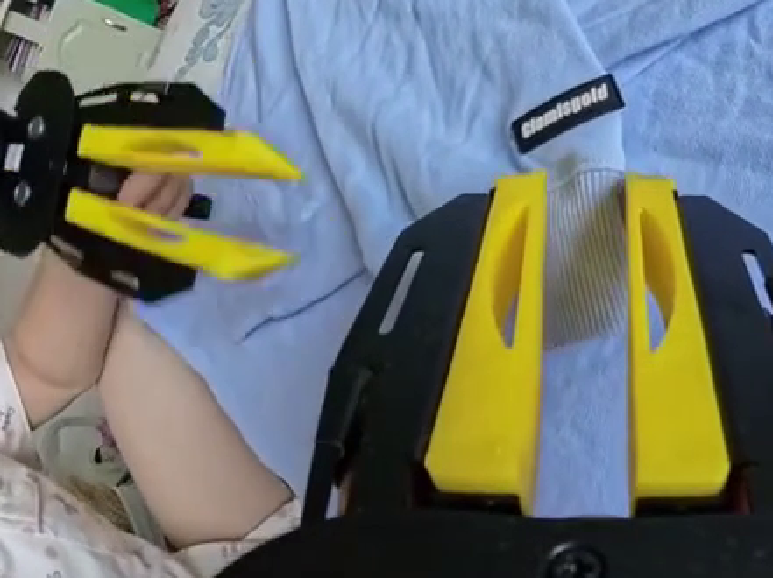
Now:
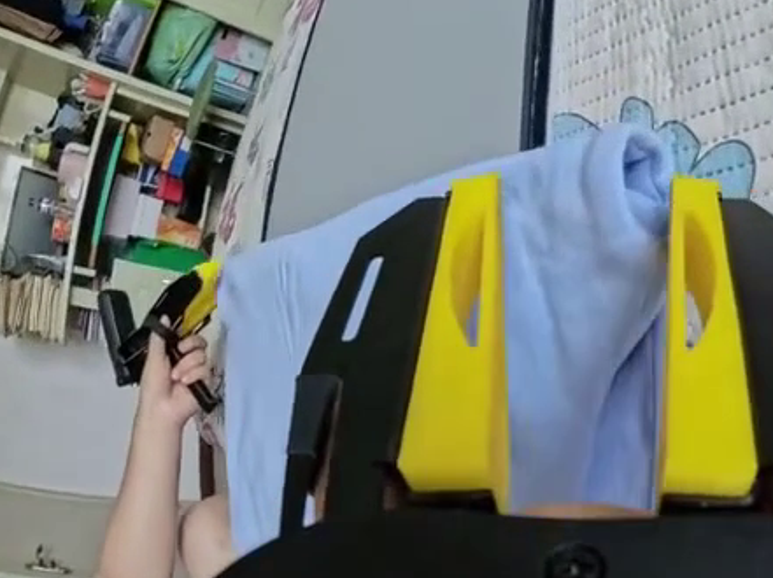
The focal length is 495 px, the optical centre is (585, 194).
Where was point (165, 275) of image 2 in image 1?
[109, 14]
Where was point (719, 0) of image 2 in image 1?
out of view
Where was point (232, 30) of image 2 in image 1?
out of view
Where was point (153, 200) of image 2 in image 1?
out of view
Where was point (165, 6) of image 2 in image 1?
out of view
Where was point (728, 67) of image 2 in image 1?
out of view
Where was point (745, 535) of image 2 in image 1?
on the gripper
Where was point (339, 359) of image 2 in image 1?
on the gripper
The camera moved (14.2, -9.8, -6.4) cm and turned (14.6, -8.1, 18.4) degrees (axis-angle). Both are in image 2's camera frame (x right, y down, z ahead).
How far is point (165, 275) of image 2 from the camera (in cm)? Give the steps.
Match in image 1: (109, 14)
Lens distortion: too large to triangulate
Depth ≈ 189.1 cm
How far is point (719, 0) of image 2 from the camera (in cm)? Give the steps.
Match in image 1: out of view, so can't triangulate
Depth ≈ 22.6 cm
